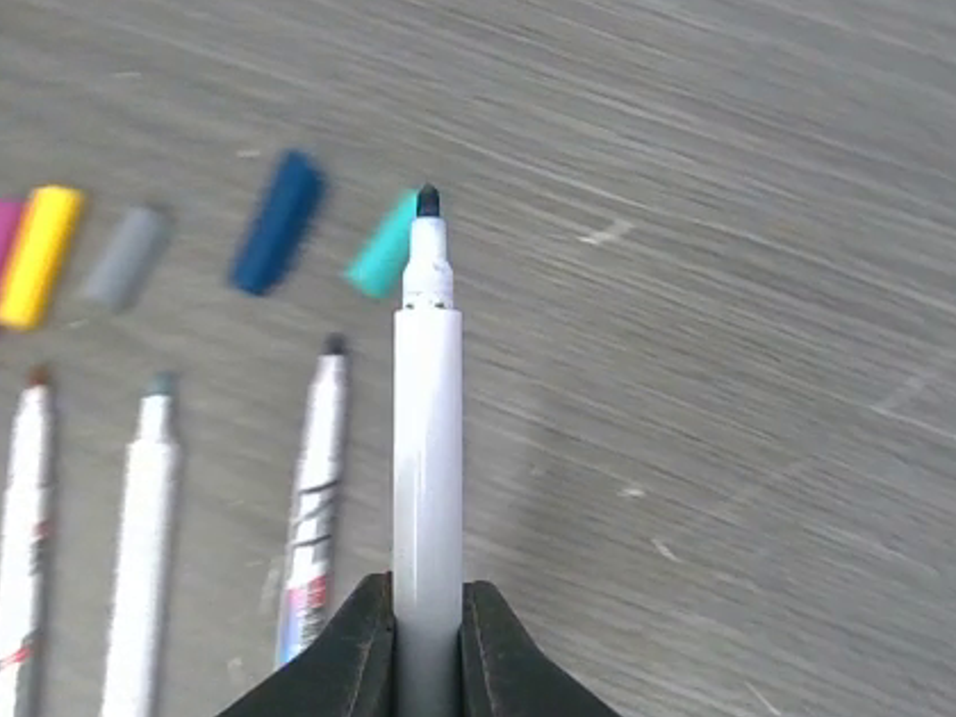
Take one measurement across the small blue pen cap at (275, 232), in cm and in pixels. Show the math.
Real size ≈ 4.1 cm
Edges: (248, 293), (310, 158)
Size in pixels = √((310 - 248)² + (293 - 158)²) = 149 px
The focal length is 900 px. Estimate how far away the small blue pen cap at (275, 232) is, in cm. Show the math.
Distance from the camera = focal length · real size / size in pixels = 900 · 4.1 / 149 = 24.8 cm
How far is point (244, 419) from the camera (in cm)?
25.8
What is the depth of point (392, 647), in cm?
11.6
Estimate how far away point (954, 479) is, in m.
0.24
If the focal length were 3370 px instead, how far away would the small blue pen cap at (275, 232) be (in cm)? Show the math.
Distance from the camera = focal length · real size / size in pixels = 3370 · 4.1 / 149 = 92.7 cm
